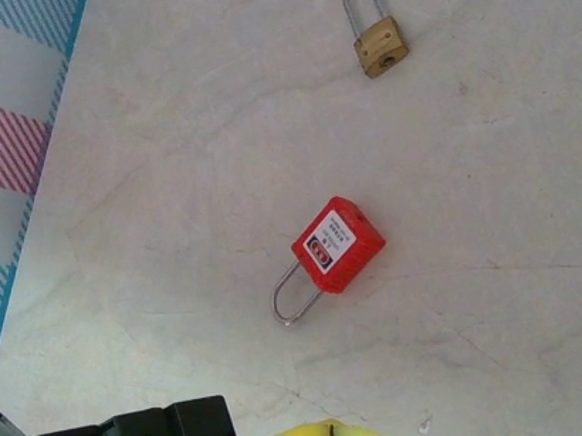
The red padlock near (339, 242): how wide, in cm?
4.2cm.
What's the length of the vector from the brass padlock near (381, 47) to the red padlock near (339, 242), in cm?
12.3cm.
Give me the depth of the red padlock near (339, 242). Give it in cm.
32.6cm.
